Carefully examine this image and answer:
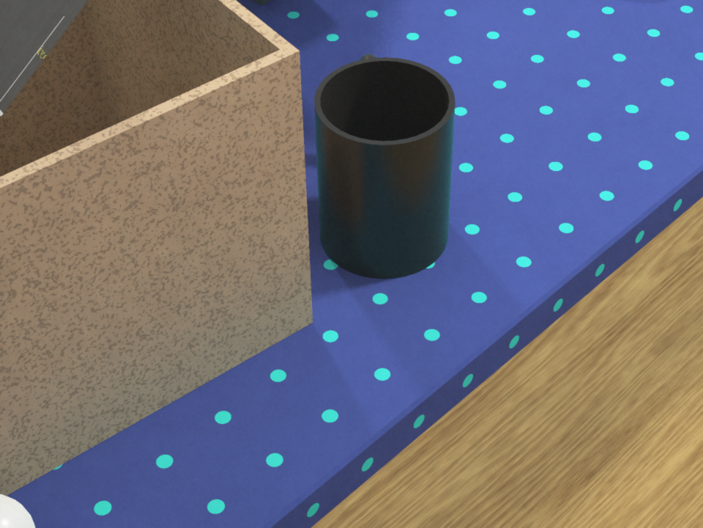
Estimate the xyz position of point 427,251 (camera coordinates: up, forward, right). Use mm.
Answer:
(6, 716, 40)

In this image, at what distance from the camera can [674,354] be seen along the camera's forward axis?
5.469 feet

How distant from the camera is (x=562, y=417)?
1600mm

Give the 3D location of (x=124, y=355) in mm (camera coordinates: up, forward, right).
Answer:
(-42, 619, -103)

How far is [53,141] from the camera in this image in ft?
2.556

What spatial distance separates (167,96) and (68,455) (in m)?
0.193

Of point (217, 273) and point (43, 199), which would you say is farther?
point (217, 273)

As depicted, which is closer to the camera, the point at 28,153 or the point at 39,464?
the point at 39,464

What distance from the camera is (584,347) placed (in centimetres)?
167.6

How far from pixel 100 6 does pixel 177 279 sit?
191 millimetres

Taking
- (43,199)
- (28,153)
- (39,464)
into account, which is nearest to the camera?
(43,199)

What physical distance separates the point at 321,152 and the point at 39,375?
0.606 feet

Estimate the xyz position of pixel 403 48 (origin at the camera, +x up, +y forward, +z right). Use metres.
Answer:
(0.137, 0.864, 0.033)

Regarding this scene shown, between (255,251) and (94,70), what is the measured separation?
0.196 meters

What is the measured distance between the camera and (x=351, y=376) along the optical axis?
67.2 cm

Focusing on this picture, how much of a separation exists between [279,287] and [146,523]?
0.130 m

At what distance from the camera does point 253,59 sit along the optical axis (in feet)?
1.977

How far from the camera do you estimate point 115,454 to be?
0.640 metres

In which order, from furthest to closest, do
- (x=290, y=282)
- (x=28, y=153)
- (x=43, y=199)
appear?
(x=28, y=153), (x=290, y=282), (x=43, y=199)

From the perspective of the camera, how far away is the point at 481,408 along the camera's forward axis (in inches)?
63.41

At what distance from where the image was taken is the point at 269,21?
2.910ft

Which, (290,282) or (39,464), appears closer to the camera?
(39,464)

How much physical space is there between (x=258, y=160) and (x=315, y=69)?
26.1 cm
